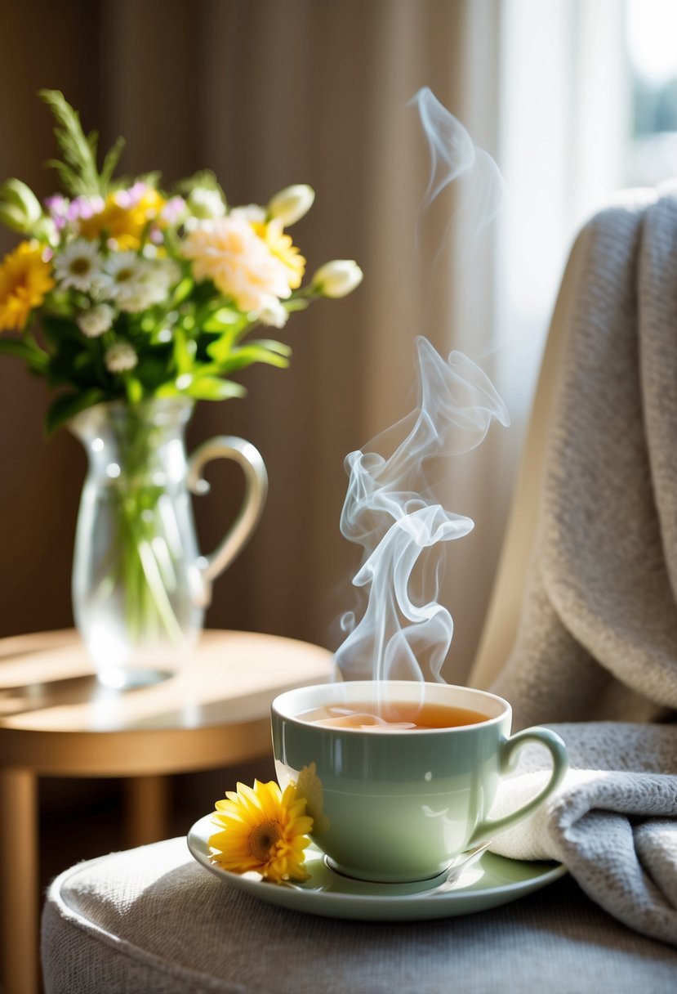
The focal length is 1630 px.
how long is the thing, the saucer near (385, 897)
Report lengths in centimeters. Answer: 15.4 centimeters
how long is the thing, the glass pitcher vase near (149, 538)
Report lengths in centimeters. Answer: 20.3 centimeters
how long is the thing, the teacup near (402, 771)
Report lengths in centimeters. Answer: 12.0 centimeters
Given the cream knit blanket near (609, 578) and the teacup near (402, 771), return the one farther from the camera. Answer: The cream knit blanket
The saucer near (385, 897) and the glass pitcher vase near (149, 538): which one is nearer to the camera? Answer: The saucer
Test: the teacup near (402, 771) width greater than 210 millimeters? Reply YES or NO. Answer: NO
